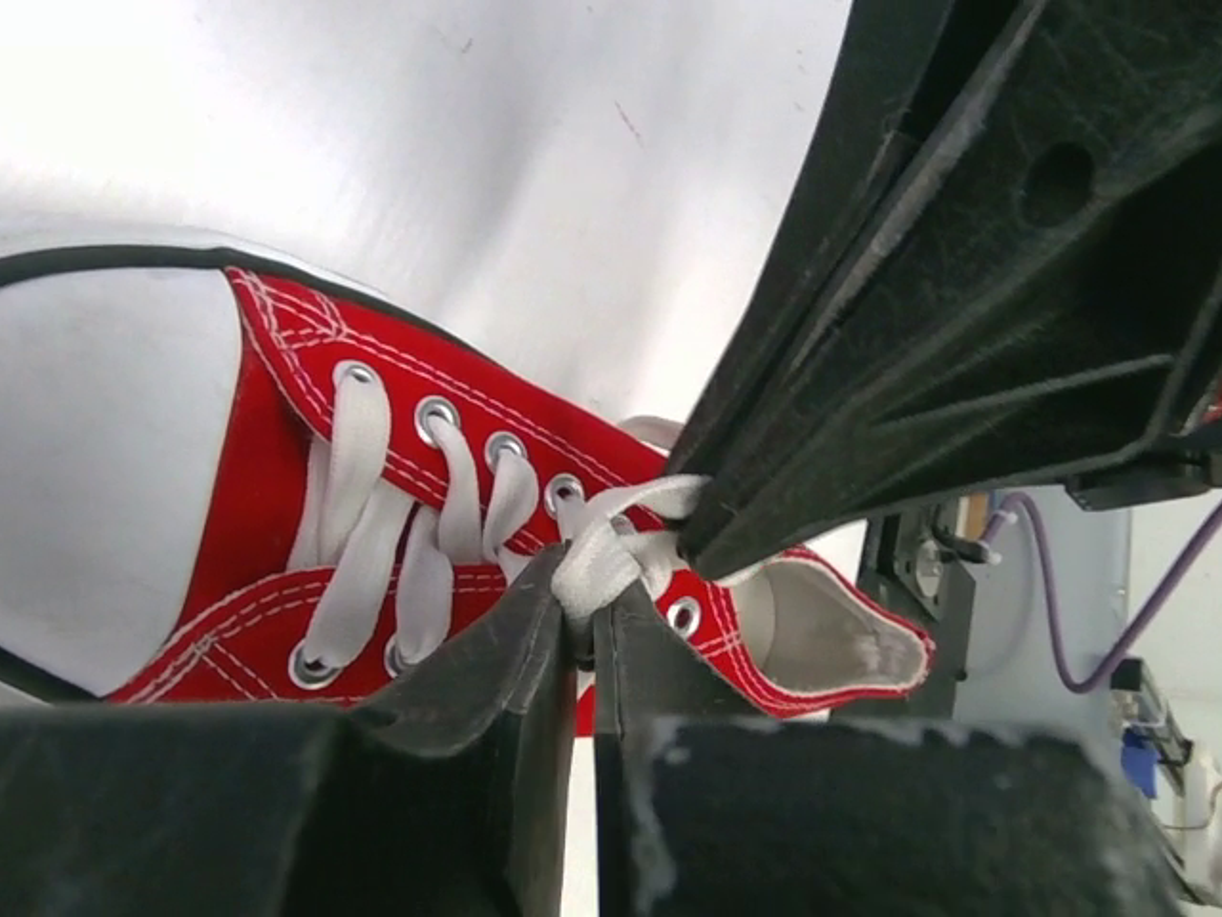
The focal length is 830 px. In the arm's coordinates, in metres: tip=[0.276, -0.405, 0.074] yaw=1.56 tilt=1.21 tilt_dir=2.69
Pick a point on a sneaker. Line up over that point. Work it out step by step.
Sneaker: pixel (182, 486)
Where the gripper would land: (592, 560)
Error right in the picture ≈ -0.063 m
Error up in the picture ≈ 0.009 m
Picture right, in the arm's axes = (cos(yaw), sin(yaw)) = (cos(1.56), sin(1.56)) = (0.011, 1.000)
Picture up, in the arm's axes = (-sin(yaw), cos(yaw)) = (-1.000, 0.011)
Move = error right * picture right + error up * picture up = -0.063 * (0.011, 1.000) + 0.009 * (-1.000, 0.011) = (-0.010, -0.063) m
New position = tip + move = (0.276, -0.405) + (-0.010, -0.063) = (0.266, -0.468) m
Length of the move = sqrt((-0.010)^2 + (-0.063)^2) = 0.064 m
Lined up already (within 0.02 m)? 0.064 >= 0.02, so no
